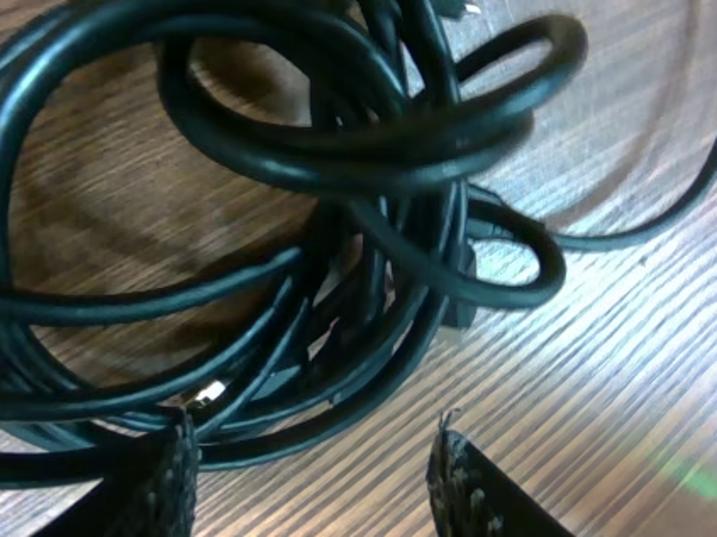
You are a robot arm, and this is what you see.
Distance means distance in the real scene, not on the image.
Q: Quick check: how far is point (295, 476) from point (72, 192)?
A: 9.6 cm.
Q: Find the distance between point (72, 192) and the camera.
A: 11.2 cm.
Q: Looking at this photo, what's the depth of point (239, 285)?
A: 12.3 cm.
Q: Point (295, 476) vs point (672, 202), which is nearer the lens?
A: Point (295, 476).
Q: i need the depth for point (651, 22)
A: 19.1 cm.
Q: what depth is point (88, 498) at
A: 6.4 cm.
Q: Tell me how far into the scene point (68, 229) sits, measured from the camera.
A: 11.3 cm.
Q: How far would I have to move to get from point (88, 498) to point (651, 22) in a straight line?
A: 21.4 cm.
